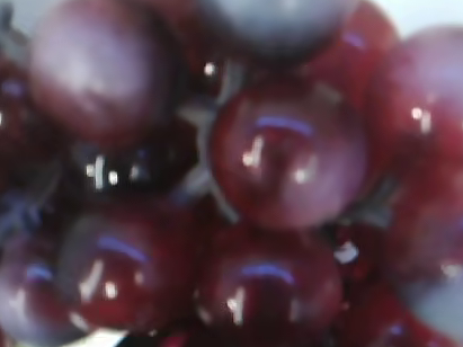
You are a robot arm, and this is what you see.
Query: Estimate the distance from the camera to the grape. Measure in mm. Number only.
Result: 83
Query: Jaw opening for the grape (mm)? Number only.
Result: 26
